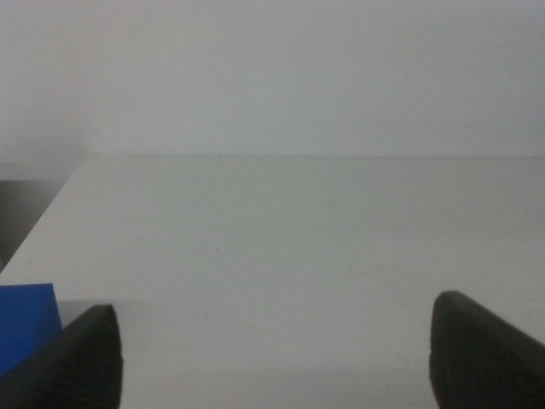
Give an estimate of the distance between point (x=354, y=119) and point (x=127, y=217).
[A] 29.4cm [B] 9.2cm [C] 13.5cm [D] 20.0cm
[A]
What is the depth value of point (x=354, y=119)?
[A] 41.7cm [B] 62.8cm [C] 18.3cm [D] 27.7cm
[B]
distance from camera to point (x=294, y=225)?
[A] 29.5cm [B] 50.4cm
[B]
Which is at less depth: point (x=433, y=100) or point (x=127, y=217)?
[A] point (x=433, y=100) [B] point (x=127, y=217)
[B]
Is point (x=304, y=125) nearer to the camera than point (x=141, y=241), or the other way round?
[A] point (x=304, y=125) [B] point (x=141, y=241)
[B]
